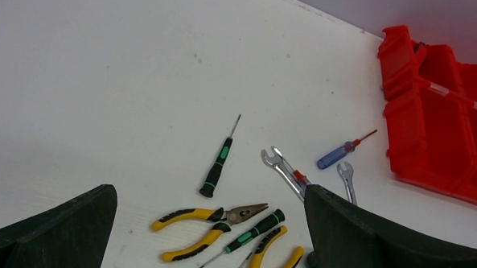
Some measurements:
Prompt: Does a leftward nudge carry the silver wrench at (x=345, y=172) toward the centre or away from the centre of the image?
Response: Toward the centre.

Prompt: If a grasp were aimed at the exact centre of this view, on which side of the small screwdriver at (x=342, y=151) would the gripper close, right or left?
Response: Left.

